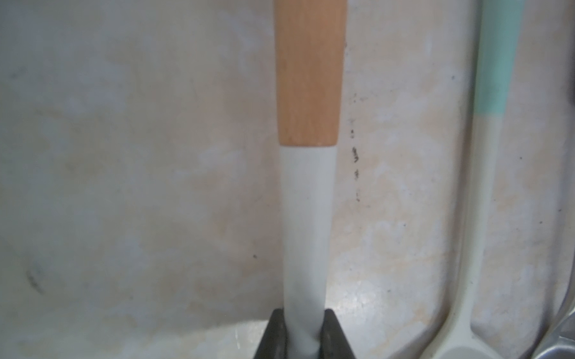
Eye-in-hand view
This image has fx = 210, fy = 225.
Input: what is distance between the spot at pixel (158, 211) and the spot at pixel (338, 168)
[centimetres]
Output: Approx. 7 centimeters
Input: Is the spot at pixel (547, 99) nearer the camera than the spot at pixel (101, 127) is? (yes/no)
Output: No
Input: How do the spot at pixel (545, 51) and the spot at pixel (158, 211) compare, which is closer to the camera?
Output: The spot at pixel (158, 211)
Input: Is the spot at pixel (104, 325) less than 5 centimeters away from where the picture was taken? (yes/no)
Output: No
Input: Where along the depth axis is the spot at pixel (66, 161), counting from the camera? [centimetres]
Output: Approx. 7 centimeters
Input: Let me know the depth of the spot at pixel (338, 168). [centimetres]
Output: Approx. 9 centimeters
